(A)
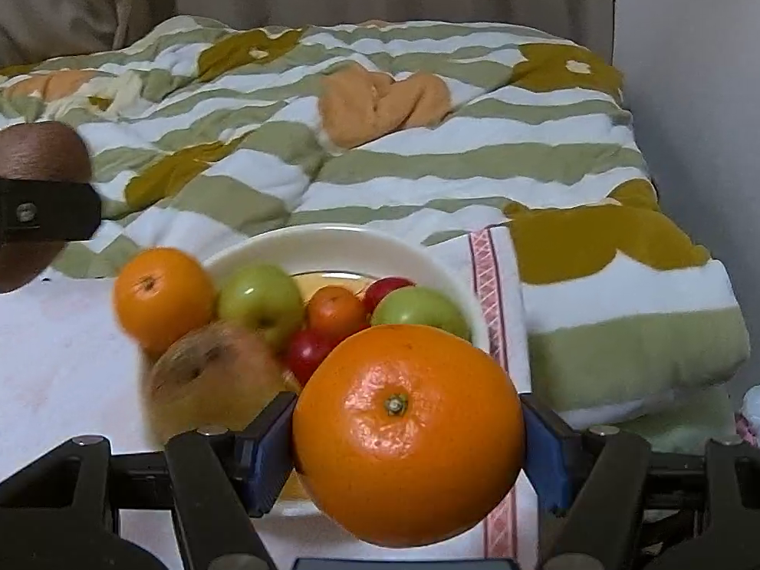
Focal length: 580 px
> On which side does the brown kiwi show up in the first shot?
left
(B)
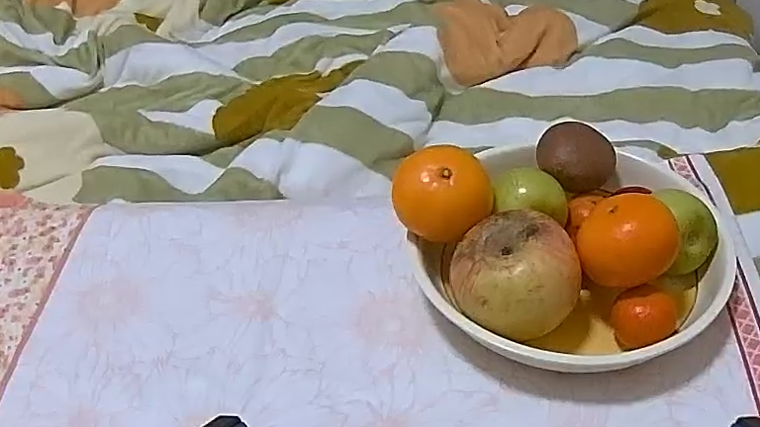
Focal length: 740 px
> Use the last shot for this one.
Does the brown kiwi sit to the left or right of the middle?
right
